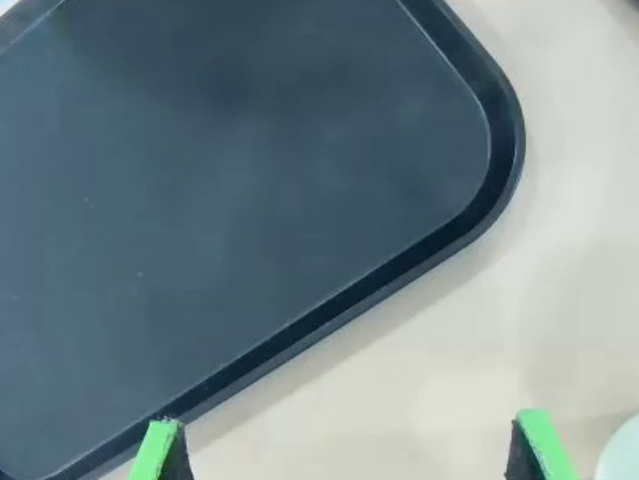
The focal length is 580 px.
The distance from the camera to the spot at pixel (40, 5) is 31 cm.
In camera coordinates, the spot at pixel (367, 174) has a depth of 26 cm.
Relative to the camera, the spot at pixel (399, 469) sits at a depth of 24 cm.
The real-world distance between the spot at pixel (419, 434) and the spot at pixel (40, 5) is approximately 32 cm.
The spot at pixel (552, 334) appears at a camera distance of 24 cm.
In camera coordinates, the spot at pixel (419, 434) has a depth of 24 cm.
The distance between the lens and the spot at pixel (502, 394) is 24 cm.
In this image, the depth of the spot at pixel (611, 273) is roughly 24 cm.
